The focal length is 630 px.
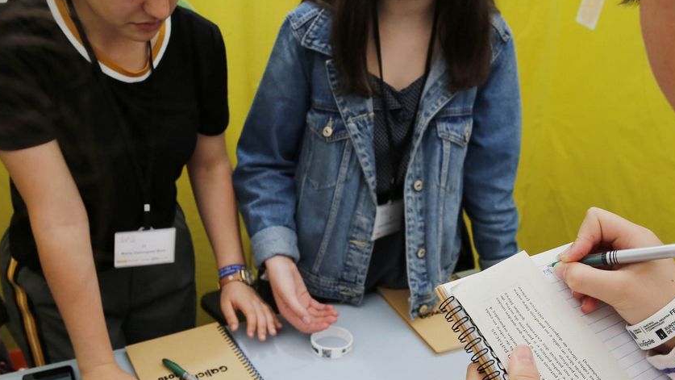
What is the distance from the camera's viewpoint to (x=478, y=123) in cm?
150

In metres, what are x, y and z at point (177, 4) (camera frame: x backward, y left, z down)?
(-1.25, 0.32, -0.37)

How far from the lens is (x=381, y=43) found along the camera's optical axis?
145 cm

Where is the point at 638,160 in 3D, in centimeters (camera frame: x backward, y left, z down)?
(-230, -109, -11)

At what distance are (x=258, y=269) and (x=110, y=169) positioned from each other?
0.39m

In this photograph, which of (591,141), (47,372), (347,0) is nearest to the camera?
(47,372)

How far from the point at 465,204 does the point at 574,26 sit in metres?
1.28

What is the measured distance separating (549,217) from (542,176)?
0.60 ft

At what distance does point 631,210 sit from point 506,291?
5.75ft

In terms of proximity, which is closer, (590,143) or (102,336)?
(102,336)

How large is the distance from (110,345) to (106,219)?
0.87ft

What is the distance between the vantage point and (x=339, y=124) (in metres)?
1.41

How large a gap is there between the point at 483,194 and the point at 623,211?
1.12 meters

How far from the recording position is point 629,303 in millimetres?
849

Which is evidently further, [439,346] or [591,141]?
[591,141]

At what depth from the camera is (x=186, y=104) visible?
1338 millimetres

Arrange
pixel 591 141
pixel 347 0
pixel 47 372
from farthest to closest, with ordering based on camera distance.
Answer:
1. pixel 591 141
2. pixel 347 0
3. pixel 47 372

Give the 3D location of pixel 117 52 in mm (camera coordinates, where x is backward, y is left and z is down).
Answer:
(-1229, 429, -268)

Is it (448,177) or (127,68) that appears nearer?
(127,68)

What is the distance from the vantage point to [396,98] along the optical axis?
1433mm

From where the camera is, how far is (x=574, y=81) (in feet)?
8.39

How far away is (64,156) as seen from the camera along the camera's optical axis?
45.9 inches

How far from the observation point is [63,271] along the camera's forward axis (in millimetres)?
1136
